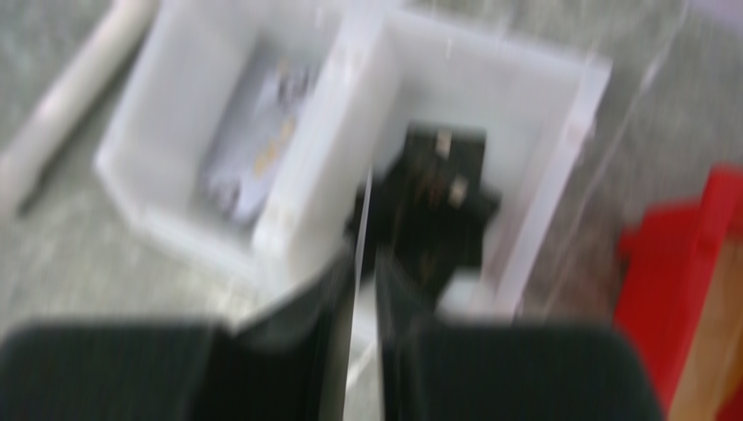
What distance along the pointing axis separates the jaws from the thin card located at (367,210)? Approx. 3.3 inches.
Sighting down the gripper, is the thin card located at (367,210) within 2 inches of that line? Nope.
